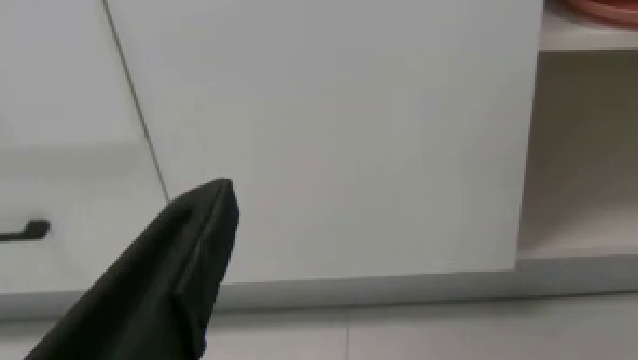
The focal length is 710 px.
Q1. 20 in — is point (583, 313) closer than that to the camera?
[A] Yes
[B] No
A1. [B]

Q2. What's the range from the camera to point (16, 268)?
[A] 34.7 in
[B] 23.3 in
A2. [A]

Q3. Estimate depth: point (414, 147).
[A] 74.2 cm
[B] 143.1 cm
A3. [A]

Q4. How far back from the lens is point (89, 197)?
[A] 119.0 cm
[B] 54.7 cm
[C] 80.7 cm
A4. [C]

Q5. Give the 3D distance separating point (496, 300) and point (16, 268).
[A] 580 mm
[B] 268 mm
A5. [A]

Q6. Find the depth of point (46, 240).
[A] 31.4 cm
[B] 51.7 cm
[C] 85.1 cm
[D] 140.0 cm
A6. [C]

